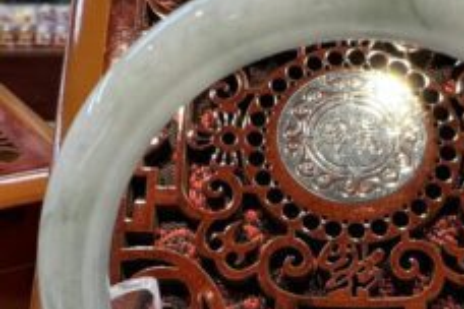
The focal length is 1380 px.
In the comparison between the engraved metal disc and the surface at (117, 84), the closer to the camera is the surface at (117, 84).
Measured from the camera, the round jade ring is 15 centimeters away.
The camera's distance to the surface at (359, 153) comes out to 21 centimeters.
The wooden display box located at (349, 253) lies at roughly 21 centimeters from the camera.
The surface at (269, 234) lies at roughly 21 centimeters from the camera.
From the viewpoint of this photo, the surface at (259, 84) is 21 centimeters away.
